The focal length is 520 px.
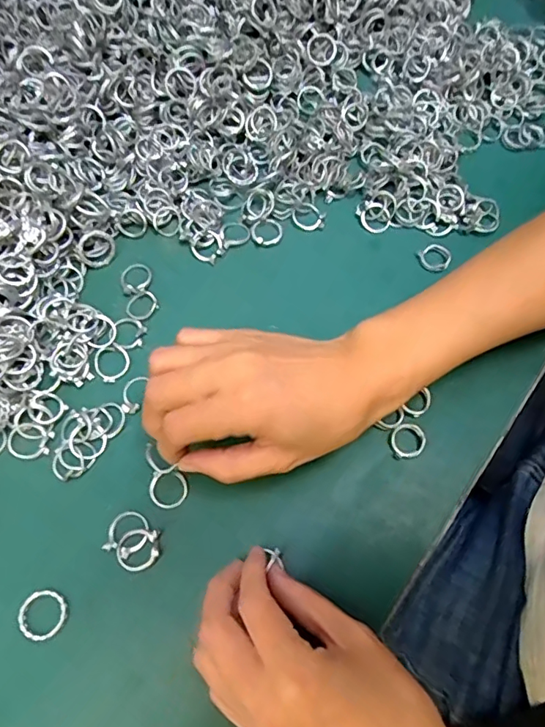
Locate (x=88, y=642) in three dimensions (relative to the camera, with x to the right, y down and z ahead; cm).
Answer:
(-9.6, 14.6, 27.3)

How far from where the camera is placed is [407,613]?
1.341 feet

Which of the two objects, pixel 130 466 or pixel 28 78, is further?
pixel 28 78

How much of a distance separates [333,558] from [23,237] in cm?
26.9

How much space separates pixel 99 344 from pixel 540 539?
343 millimetres

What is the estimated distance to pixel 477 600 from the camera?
1.277 feet

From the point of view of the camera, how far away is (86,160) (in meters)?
0.374

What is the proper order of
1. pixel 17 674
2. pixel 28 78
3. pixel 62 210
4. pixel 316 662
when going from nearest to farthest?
pixel 316 662, pixel 17 674, pixel 62 210, pixel 28 78

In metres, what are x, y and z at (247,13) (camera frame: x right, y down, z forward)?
(-0.020, -0.274, 0.408)

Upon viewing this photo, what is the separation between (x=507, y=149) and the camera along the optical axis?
0.406 metres

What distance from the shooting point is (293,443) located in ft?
0.814

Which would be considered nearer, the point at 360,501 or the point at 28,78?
the point at 360,501

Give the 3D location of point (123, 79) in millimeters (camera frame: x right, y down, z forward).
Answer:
(-113, -216, 396)

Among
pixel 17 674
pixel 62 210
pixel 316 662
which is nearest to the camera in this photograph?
pixel 316 662

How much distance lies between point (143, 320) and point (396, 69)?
29.4cm

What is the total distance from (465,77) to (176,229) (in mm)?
260

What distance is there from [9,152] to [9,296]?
93mm

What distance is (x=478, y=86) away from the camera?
1.371 ft

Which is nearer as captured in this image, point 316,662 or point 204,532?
point 316,662

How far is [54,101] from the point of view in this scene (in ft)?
1.212

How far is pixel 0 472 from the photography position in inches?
11.92

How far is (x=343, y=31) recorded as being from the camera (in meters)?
0.434

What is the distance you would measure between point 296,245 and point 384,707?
275mm
